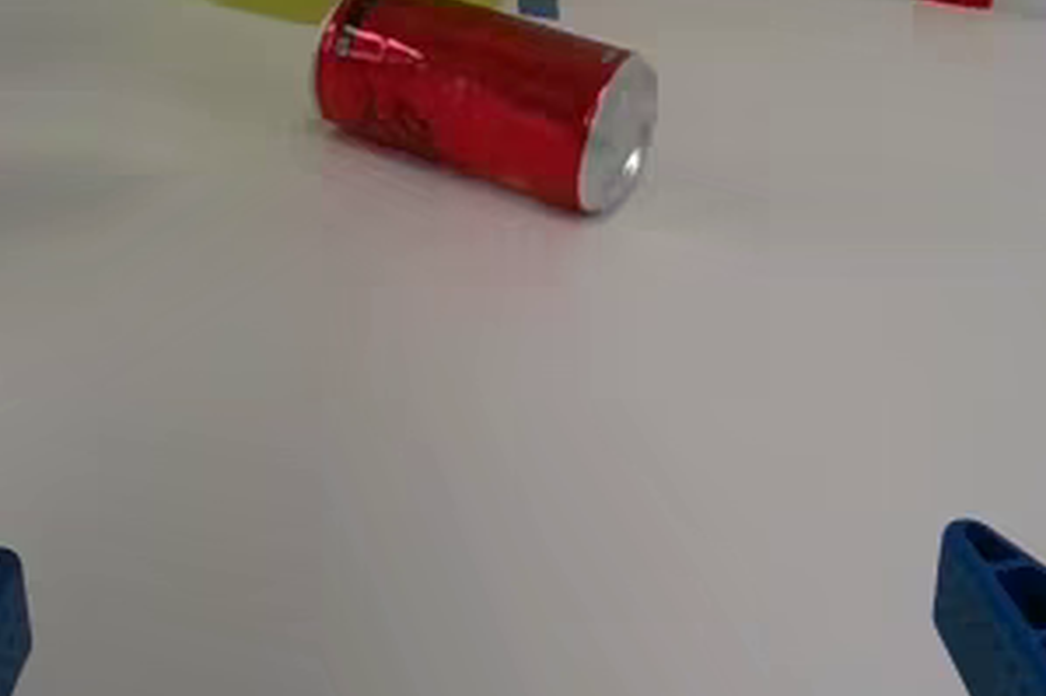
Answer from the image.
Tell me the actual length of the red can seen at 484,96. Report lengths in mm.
I make the red can seen at 484,96 about 113 mm.
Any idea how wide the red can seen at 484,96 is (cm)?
roughly 5.4 cm
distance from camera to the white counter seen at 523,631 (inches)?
10.5 in from the camera.
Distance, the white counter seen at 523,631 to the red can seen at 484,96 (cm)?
Estimated: 20.0 cm.
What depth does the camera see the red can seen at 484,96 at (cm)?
I'd estimate 43.1 cm.
